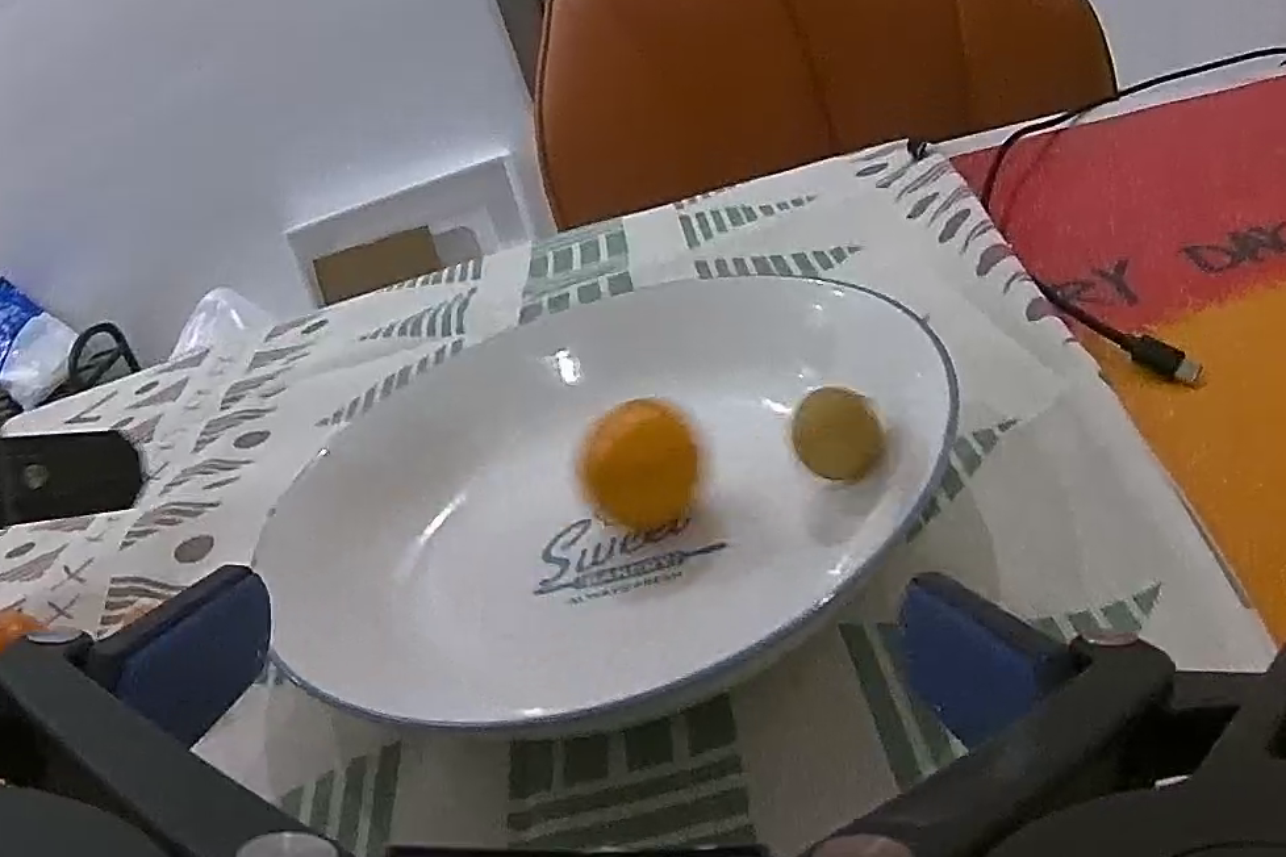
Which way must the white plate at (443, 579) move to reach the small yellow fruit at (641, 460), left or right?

Right.

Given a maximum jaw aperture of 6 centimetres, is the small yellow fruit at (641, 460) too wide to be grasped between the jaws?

No.

